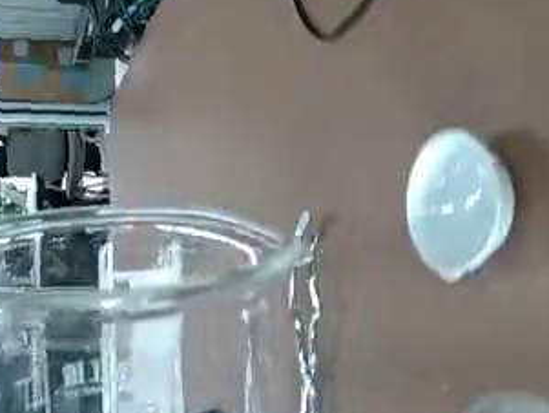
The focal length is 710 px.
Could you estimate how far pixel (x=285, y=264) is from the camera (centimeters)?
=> I'd say 11.7 cm.
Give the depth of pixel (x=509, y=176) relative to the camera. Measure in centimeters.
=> The depth is 34.5 cm.
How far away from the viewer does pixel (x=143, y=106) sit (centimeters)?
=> Looks like 107.6 cm.
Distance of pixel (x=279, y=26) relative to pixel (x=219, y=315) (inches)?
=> Looks like 20.3 in.
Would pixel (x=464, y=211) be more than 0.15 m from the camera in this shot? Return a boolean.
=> true
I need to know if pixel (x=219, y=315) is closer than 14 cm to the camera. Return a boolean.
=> true
